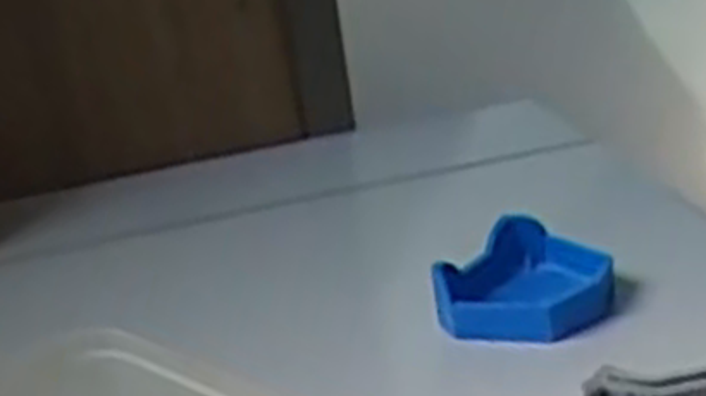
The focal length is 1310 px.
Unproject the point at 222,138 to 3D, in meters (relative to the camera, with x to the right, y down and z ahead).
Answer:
(-0.083, -0.038, 0.836)

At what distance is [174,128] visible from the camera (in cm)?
82.1

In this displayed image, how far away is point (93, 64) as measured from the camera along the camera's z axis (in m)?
0.79

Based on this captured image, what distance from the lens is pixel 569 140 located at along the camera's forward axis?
804 millimetres

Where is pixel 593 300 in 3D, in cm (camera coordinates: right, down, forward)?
(10.1, 4.3, 56.1)

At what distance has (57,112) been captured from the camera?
0.80 metres

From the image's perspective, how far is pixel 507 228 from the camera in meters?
0.61

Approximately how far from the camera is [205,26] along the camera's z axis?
2.604ft

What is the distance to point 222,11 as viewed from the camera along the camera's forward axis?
2.593 ft

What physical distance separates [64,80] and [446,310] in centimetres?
33.2

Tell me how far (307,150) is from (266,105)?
3.9 centimetres

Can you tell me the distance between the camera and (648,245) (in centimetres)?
84.4

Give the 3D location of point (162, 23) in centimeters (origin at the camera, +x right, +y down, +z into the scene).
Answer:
(-11.4, -10.5, 78.2)

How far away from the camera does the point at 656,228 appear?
83.4cm
